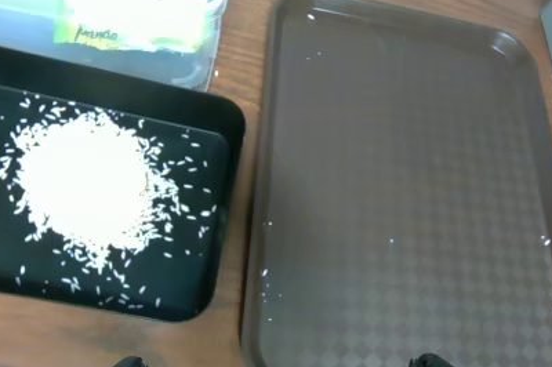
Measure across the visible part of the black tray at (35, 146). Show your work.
Actual size ≈ 18.3 cm
Edges: (9, 291), (51, 60)
Apparent size = √((51 - 9)² + (291 - 60)²) = 235 px
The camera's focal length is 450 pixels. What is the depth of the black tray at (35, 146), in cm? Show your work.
Distance from the camera = focal length × actual size / apparent size = 450 × 18.3 / 235 = 35.0 cm
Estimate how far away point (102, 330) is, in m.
0.323
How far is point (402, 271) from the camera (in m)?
0.384
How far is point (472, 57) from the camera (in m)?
0.495
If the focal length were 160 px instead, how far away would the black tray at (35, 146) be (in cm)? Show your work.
Distance from the camera = focal length × actual size / apparent size = 160 × 18.3 / 235 = 12.5 cm
